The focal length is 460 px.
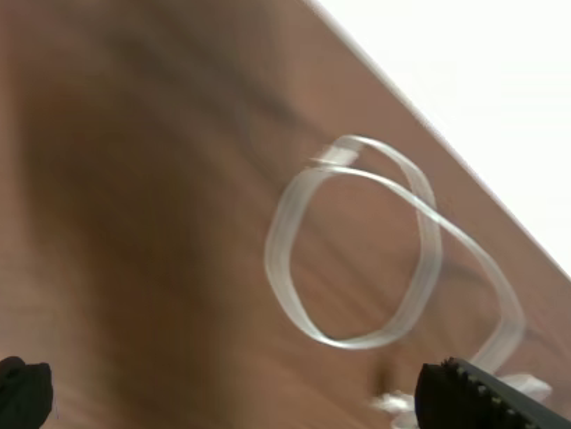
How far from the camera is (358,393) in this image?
0.970 feet

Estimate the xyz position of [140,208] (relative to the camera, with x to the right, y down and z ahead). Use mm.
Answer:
(-75, -3, 227)

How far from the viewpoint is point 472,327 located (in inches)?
14.28

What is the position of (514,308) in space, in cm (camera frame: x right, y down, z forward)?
(18.8, 7.8, 39.5)

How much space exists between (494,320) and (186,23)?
0.320m

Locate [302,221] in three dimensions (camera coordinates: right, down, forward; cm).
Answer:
(0.9, 0.4, 28.3)

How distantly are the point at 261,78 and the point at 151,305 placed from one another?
148mm

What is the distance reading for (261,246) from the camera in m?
0.265

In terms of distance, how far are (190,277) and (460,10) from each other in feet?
0.711

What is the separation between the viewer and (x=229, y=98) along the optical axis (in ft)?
0.859

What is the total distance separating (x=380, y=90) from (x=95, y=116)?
200 mm

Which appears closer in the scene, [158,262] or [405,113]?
[158,262]

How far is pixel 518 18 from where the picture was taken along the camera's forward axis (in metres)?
0.264

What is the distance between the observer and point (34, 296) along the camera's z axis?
7.72 inches

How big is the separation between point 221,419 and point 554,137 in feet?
0.914

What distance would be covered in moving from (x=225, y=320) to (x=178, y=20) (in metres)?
0.169

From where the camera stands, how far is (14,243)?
0.193 metres

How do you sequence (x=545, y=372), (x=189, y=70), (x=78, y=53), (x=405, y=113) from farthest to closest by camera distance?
1. (x=545, y=372)
2. (x=405, y=113)
3. (x=189, y=70)
4. (x=78, y=53)

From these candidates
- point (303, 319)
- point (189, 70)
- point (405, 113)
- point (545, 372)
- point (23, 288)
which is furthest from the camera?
point (545, 372)

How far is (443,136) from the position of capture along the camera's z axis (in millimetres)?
364

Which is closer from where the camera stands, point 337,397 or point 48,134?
point 48,134

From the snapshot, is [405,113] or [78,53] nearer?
[78,53]

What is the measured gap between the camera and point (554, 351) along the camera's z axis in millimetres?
421
